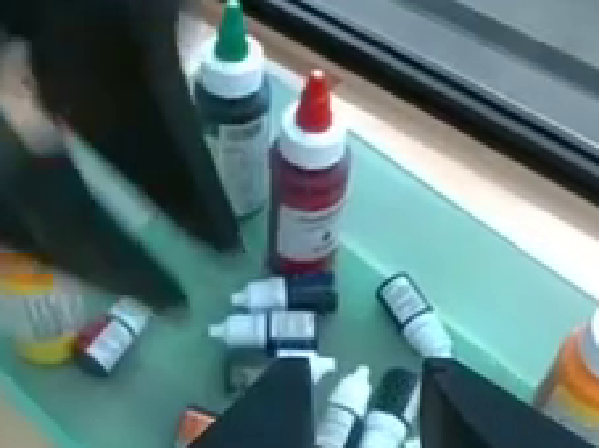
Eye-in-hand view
Does the red bottle at x=310, y=154 surpass 0.08 m in width? Format: JSON -> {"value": false}
Is the red bottle at x=310, y=154 or the teal tray the nearer one? Format: JSON -> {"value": "red bottle"}
